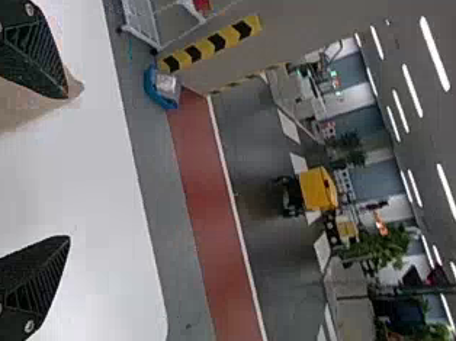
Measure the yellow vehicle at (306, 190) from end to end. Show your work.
True size ≈ 70.8 cm
Edge pixels: (283, 195), (335, 186)
Size in the image = √((335 − 283)² + (195 − 186)²) = 53 px
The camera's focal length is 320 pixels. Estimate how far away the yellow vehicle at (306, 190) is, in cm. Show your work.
Distance = focal length × true size ÷ size in the image = 320 × 70.8 ÷ 53 = 427.5 cm
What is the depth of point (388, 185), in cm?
1278.9
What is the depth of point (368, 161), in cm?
1308.0
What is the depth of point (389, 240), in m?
7.517
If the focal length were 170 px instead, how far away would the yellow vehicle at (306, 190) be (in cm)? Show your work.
Distance = focal length × true size ÷ size in the image = 170 × 70.8 ÷ 53 = 227.1 cm
